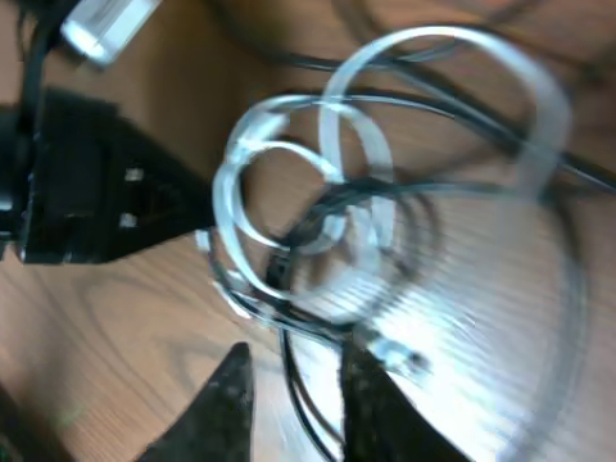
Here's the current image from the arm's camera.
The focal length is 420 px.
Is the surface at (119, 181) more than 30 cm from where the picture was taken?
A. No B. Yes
A. No
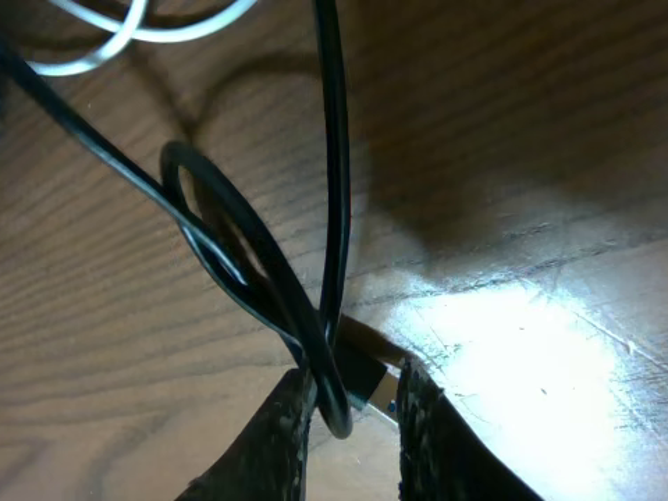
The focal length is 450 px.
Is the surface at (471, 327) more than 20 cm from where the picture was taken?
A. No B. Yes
A. No
